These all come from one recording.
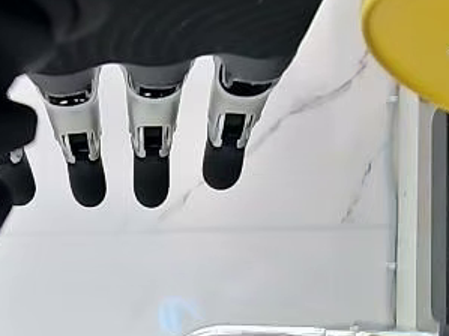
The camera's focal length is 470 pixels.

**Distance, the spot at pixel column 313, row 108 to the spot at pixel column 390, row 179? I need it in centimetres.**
Looks like 12.4 cm.

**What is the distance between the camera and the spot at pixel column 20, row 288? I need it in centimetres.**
It's about 65.6 cm away.

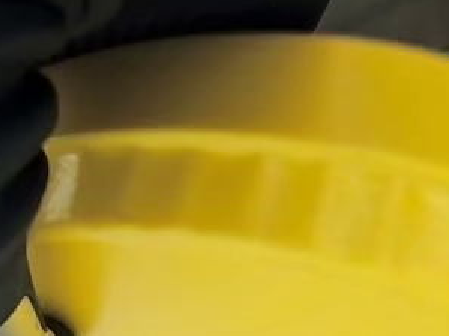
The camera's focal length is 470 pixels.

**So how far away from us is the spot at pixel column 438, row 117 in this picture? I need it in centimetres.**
Approximately 7.3 cm.

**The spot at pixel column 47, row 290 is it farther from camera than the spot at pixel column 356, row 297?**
yes

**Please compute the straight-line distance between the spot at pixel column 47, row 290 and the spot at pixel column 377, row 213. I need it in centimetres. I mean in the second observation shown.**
Roughly 7.3 cm.

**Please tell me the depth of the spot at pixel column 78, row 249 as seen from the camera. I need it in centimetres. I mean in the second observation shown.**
Close to 8.9 cm.

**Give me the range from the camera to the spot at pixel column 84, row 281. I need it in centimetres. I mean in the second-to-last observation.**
That's 64.6 cm.

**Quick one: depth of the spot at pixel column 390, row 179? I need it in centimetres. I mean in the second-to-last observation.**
Maybe 60.7 cm.

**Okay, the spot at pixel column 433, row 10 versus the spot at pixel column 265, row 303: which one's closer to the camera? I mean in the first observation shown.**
The spot at pixel column 433, row 10 is in front.

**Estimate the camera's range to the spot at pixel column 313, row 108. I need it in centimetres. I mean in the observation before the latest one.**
I'd estimate 62.7 cm.

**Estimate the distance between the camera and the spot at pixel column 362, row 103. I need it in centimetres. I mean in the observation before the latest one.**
The spot at pixel column 362, row 103 sits about 62.0 cm away.

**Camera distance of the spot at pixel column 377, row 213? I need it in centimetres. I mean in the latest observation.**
About 7.0 cm.

